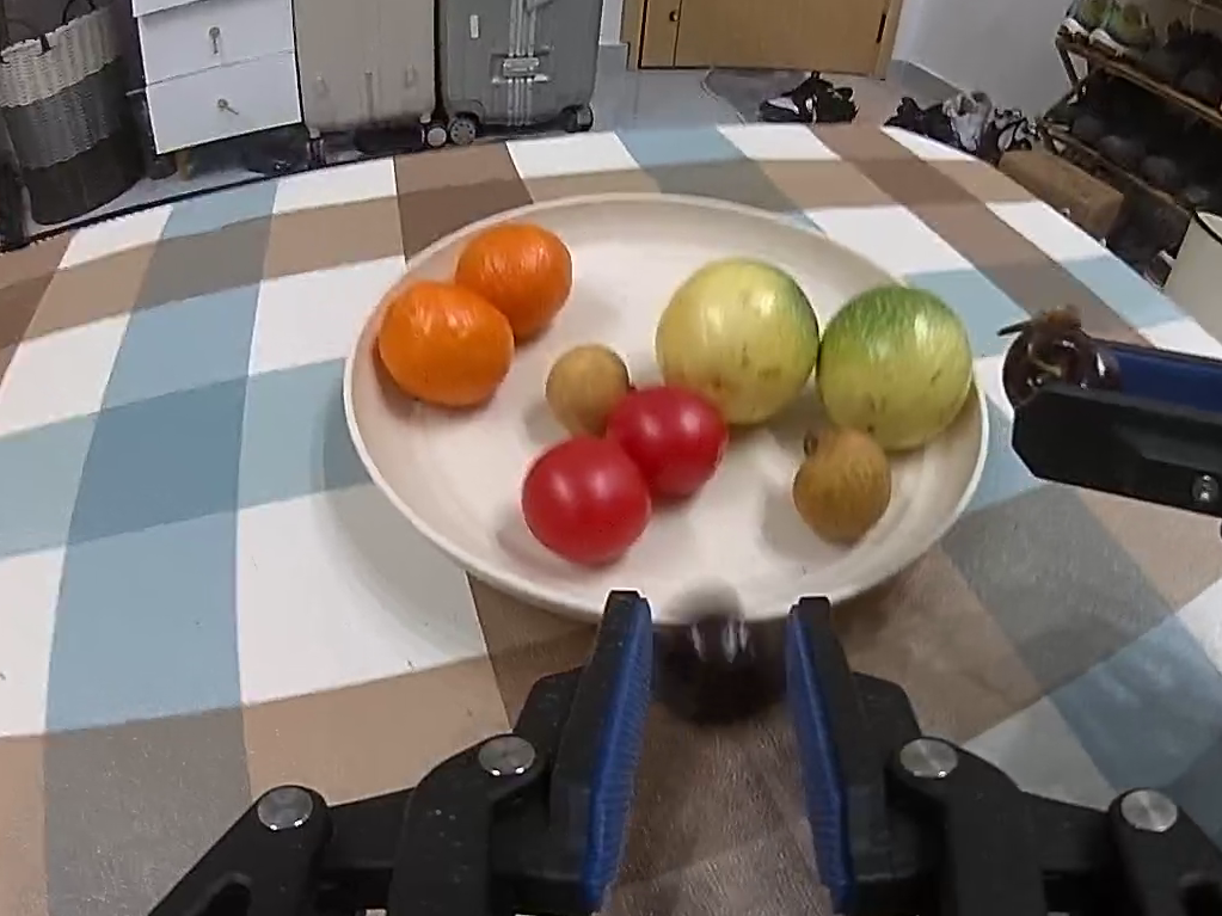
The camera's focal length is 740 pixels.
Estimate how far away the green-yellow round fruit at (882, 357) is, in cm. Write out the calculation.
Physical size ≈ 5.2 cm
Edges: (827, 329), (965, 400)
Apparent size = sqrt((965 - 827)^2 + (400 - 329)^2) = 155 px
Depth = focal length * physical size / apparent size = 740 * 5.2 / 155 = 24.8 cm
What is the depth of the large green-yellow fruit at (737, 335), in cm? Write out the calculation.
Physical size ≈ 5.1 cm
Edges: (675, 294), (806, 381)
Apparent size = sqrt((806 - 675)^2 + (381 - 294)^2) = 157 px
Depth = focal length * physical size / apparent size = 740 * 5.1 / 157 = 24.0 cm
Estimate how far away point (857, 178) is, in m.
0.454
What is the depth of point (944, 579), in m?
0.224
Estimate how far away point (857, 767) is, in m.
0.078
